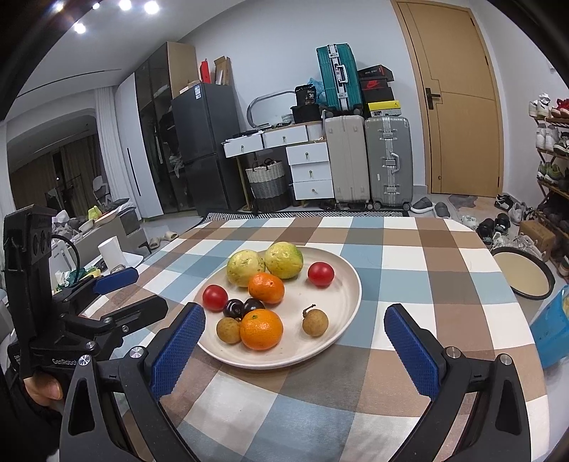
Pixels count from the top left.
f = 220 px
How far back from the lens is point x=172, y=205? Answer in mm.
2608
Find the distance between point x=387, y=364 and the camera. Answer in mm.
156
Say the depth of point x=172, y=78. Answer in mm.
1594
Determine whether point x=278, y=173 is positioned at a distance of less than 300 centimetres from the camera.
Yes.
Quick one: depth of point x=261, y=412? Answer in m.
0.136
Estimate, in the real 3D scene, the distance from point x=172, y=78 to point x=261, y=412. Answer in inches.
111.3
